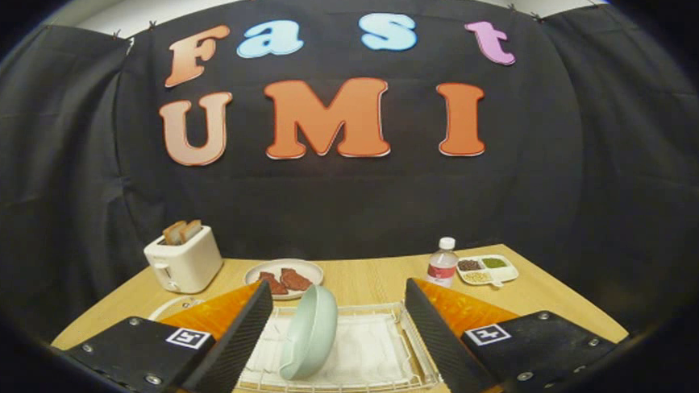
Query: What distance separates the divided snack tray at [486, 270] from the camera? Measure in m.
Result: Roughly 0.609 meters.
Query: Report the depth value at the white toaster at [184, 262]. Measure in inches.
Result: 18.4 inches.
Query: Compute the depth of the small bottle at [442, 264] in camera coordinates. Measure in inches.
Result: It's 18.7 inches away.
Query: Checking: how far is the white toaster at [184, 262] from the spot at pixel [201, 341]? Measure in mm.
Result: The distance is about 515 millimeters.
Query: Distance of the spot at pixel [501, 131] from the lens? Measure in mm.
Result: About 664 millimeters.
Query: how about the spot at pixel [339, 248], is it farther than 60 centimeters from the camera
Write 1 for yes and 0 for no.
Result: 1
